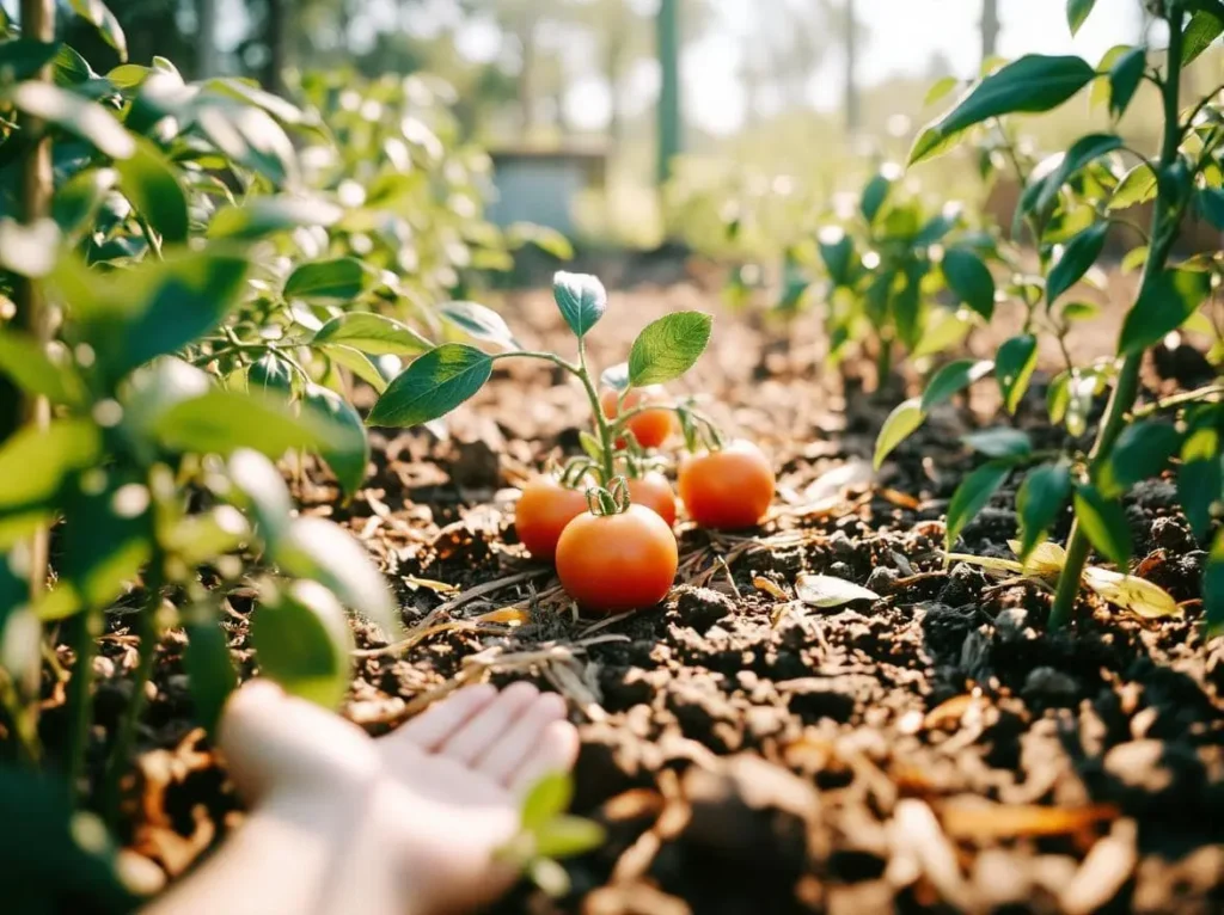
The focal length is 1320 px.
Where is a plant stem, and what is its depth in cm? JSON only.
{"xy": [1133, 360], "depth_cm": 67.1}
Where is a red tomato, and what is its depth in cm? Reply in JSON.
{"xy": [617, 560], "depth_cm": 77.5}
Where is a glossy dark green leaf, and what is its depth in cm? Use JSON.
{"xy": [1008, 98], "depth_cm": 64.6}
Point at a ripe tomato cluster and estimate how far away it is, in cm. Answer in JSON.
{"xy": [641, 505], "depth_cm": 82.7}
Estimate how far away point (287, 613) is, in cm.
55.1
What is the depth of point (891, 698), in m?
0.702
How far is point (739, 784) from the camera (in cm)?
57.6
